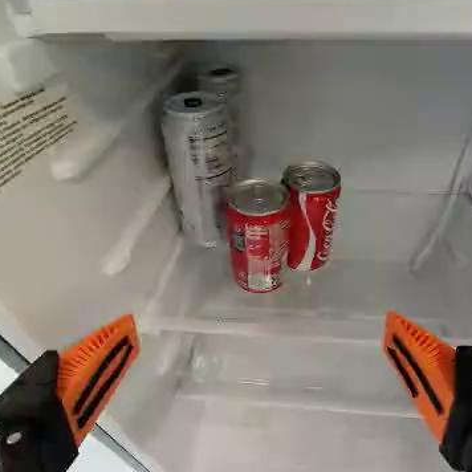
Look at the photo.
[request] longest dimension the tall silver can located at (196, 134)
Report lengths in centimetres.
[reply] 16.0 centimetres
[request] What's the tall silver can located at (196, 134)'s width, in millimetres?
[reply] 61 millimetres
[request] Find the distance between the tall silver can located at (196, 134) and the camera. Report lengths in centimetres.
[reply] 28.6 centimetres
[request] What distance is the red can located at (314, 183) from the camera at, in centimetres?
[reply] 29.4 centimetres
